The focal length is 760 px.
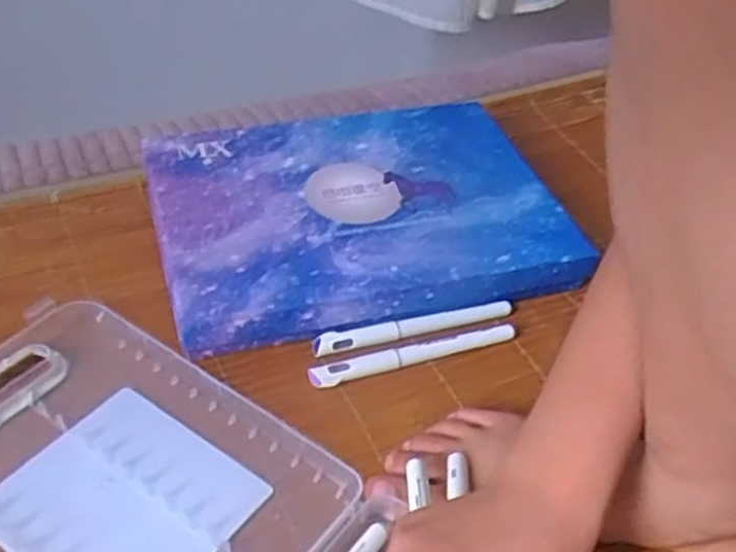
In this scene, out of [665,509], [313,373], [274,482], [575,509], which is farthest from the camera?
[313,373]

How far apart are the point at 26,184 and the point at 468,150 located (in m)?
0.332

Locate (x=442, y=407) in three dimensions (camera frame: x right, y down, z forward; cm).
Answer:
(4.3, 7.6, 44.6)

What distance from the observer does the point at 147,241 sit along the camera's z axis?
525 millimetres

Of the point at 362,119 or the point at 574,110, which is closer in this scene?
the point at 362,119

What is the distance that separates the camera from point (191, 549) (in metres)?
0.358

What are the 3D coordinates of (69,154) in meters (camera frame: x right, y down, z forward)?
(-0.235, -0.095, 0.592)

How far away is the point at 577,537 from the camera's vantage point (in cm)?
29.2

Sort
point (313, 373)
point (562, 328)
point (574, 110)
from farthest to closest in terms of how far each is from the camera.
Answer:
1. point (574, 110)
2. point (562, 328)
3. point (313, 373)

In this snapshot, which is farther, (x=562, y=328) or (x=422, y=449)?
(x=562, y=328)

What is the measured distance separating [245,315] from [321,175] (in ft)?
0.447

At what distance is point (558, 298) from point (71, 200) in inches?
13.90

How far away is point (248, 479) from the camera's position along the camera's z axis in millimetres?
392

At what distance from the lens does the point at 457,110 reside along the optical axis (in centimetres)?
60.2

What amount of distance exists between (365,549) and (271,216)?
230mm

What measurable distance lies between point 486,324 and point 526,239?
0.064 meters

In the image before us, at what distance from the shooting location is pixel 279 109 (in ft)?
2.186

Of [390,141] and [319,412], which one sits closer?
[319,412]

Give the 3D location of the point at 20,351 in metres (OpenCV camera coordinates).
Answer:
(-0.199, 0.043, 0.429)

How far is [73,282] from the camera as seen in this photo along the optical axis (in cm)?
49.8

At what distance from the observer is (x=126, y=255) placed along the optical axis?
51.4 centimetres

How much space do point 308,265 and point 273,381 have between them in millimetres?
75

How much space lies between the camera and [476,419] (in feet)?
1.372
